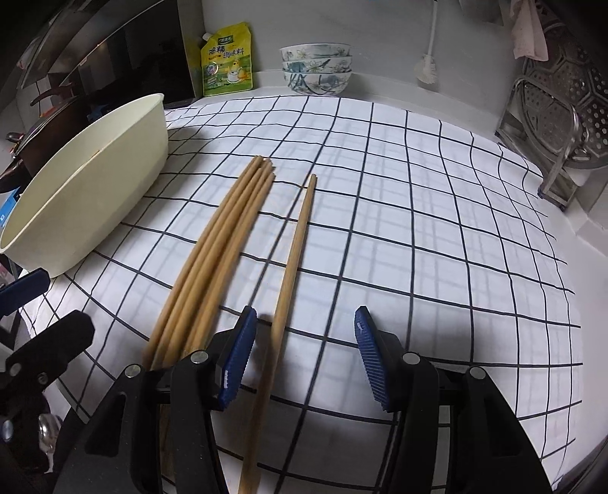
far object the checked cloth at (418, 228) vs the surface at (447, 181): the surface at (447, 181)
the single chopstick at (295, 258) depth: 15 cm
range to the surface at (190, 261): 15 cm
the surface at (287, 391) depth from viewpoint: 11 cm
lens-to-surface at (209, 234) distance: 16 cm
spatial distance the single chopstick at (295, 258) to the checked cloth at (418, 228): 10 cm
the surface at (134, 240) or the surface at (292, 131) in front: the surface at (134, 240)
